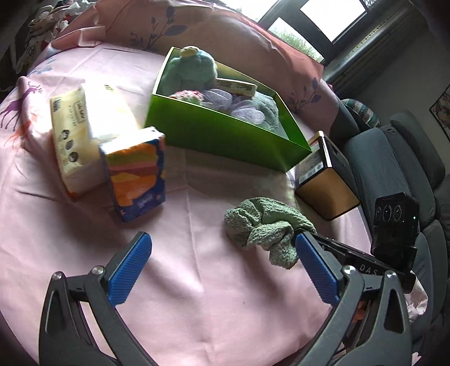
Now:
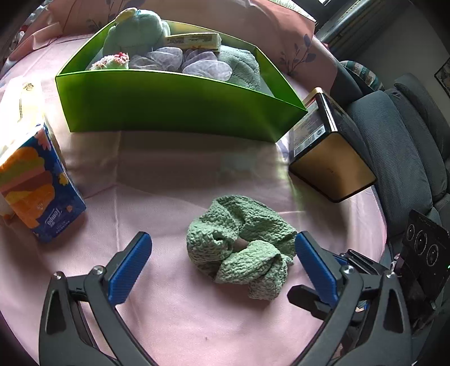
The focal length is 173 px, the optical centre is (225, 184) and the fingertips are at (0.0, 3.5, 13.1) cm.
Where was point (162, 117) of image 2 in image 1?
[217, 145]
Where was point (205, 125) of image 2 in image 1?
[242, 154]
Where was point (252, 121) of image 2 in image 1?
[271, 156]
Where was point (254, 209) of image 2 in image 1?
[272, 205]
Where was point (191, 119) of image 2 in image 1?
[235, 149]
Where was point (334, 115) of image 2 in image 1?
[330, 154]
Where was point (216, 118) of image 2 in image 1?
[251, 151]
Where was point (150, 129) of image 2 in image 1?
[205, 152]
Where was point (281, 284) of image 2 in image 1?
[294, 252]
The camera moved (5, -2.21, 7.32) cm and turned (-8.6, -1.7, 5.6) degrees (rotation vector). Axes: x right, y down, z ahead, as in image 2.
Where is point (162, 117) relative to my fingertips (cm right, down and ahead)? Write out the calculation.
In image 1: (217, 145)
Lens distortion: too large to triangulate
Depth by eye ≈ 14.8 cm
Right of the camera ≈ -6.0 cm
Down from the camera ≈ -6.3 cm
Offset = (right, down, depth) - fingertips = (-6.0, -6.3, 14.8) - (0.0, 3.5, 13.1) = (-6.0, -9.8, 1.7) cm
Between the fingers? no
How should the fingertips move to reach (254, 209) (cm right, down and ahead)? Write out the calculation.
In image 1: (272, 205)
Lens distortion: too large to triangulate
Depth by eye ≈ 14.2 cm
Right of the camera = (x - centre x) * depth / focal length = (254 - 225) * 14.2 / 173 = 2.4 cm
Down from the camera = (y - centre y) * depth / focal length = (209 - 184) * 14.2 / 173 = 2.1 cm
Offset = (right, down, depth) - fingertips = (2.4, 2.1, 14.2) - (0.0, 3.5, 13.1) = (2.4, -1.4, 1.1) cm
Between the fingers? maybe
